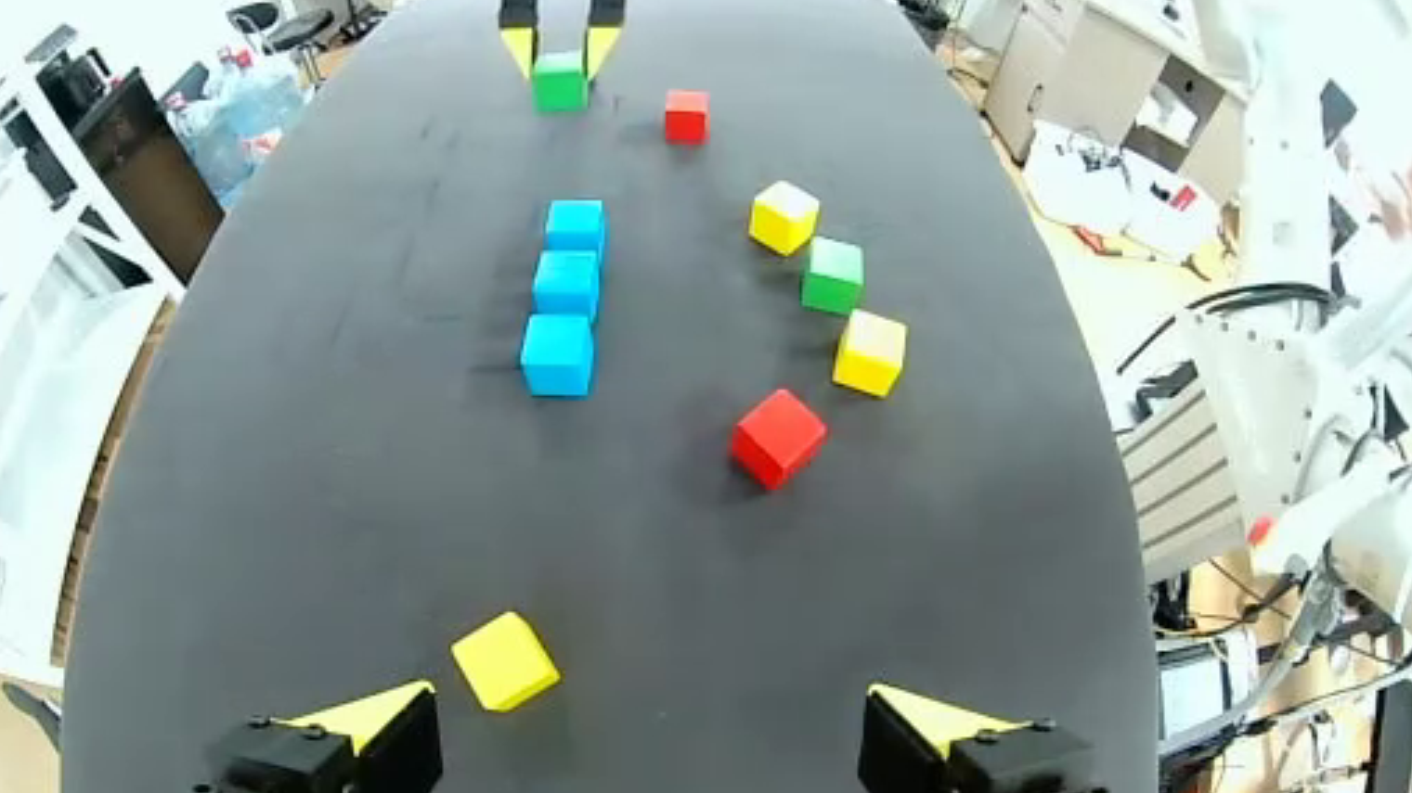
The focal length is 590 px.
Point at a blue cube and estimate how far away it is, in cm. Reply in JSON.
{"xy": [555, 343], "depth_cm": 28.0}
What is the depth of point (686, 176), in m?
0.370
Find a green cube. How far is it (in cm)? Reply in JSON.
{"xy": [834, 265], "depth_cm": 29.8}
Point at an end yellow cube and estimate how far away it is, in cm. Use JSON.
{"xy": [783, 215], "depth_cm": 31.4}
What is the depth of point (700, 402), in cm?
29.8
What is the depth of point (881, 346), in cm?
27.5
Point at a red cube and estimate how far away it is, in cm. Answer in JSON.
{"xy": [778, 438], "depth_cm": 25.8}
